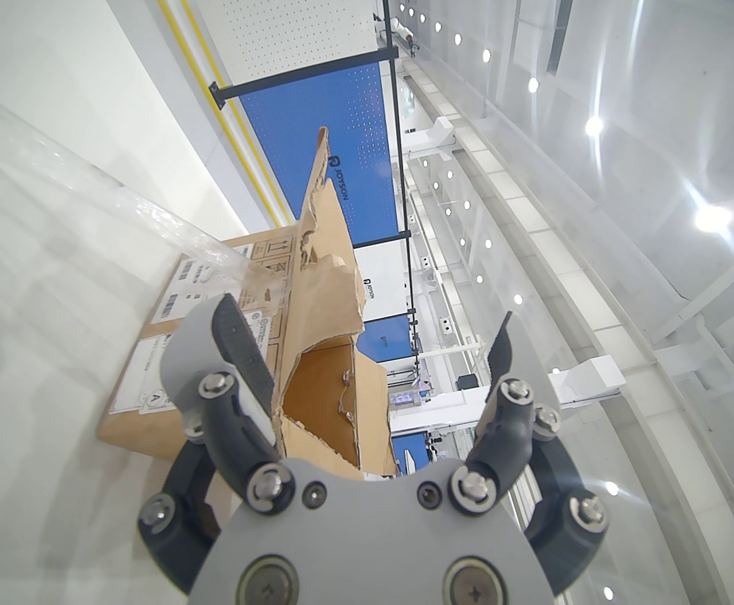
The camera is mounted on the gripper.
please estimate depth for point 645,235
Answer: Point 645,235 has a depth from the camera of 4.08 m.
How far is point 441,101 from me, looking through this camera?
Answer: Along the camera's viewing axis, point 441,101 is 8.26 m out.
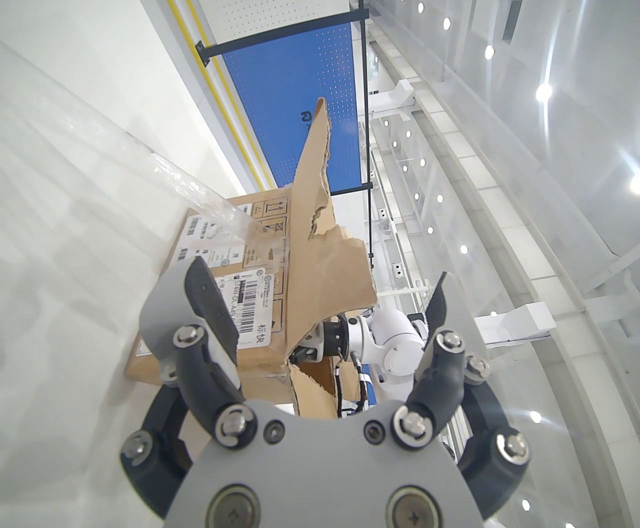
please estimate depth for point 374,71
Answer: Point 374,71 has a depth from the camera of 7.98 m.
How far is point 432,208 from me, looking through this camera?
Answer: Along the camera's viewing axis, point 432,208 is 6.91 m out.
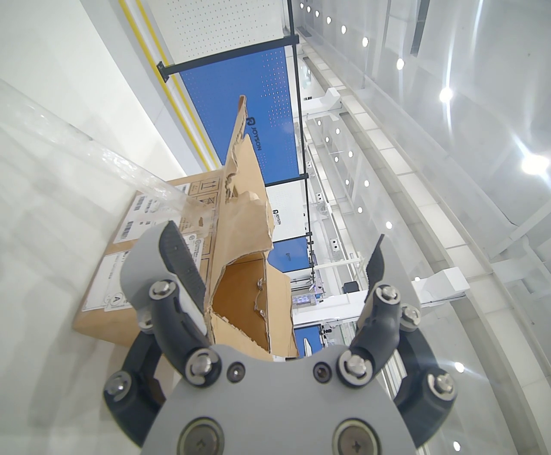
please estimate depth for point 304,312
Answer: Point 304,312 has a depth from the camera of 6.02 m.
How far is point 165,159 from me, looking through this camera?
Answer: Along the camera's viewing axis, point 165,159 is 0.46 m out.
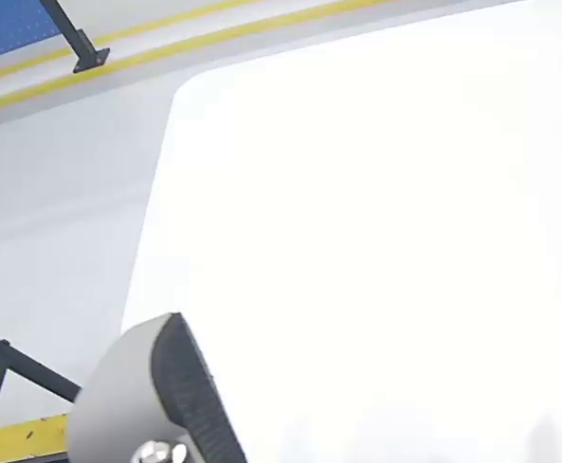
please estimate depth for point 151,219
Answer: Point 151,219 has a depth from the camera of 0.35 m.
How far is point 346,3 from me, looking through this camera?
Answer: Along the camera's viewing axis, point 346,3 is 1.91 m out.
